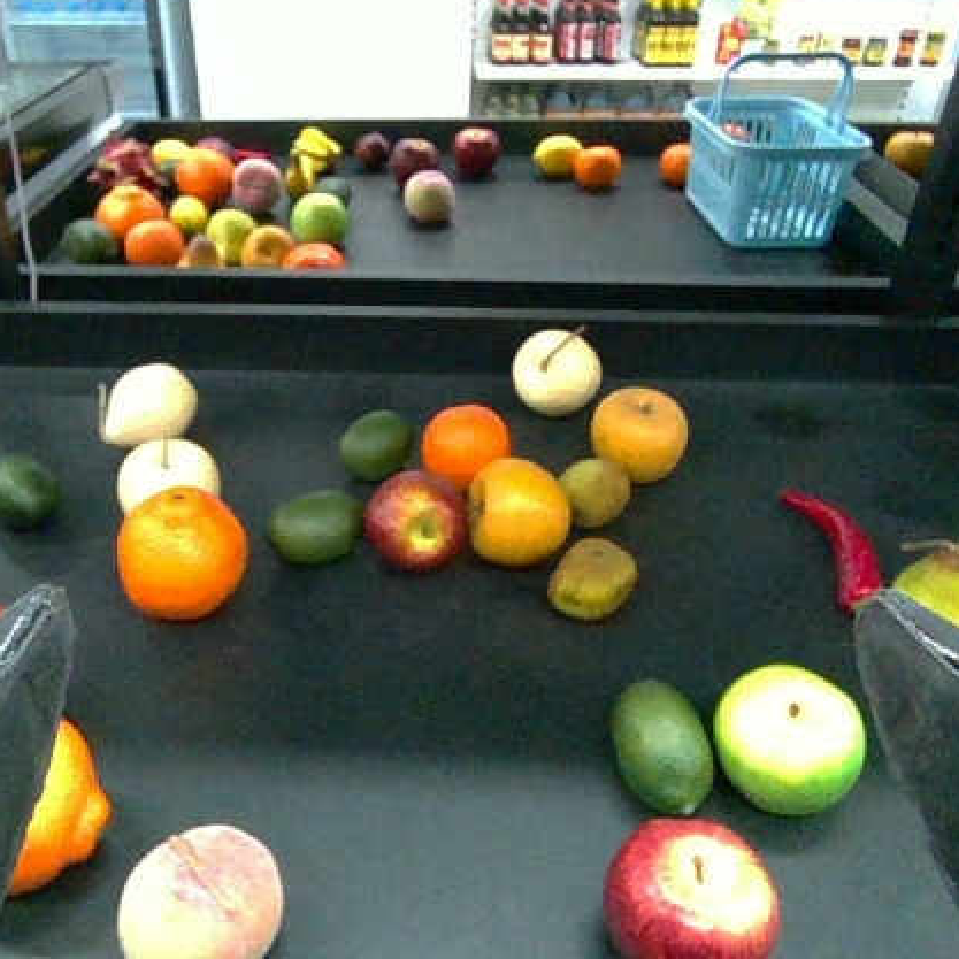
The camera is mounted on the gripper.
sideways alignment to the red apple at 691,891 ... 144 millimeters right
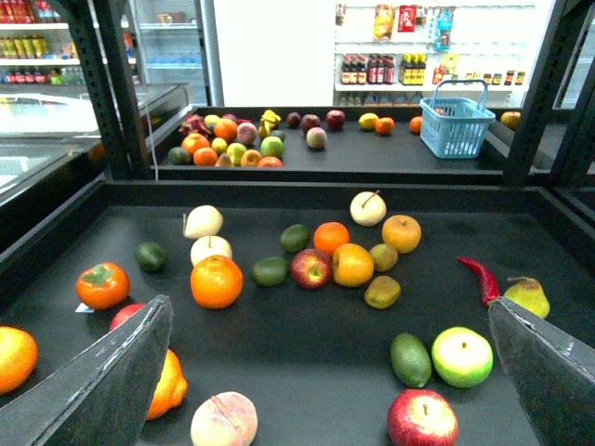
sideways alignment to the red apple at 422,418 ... 145 millimeters right
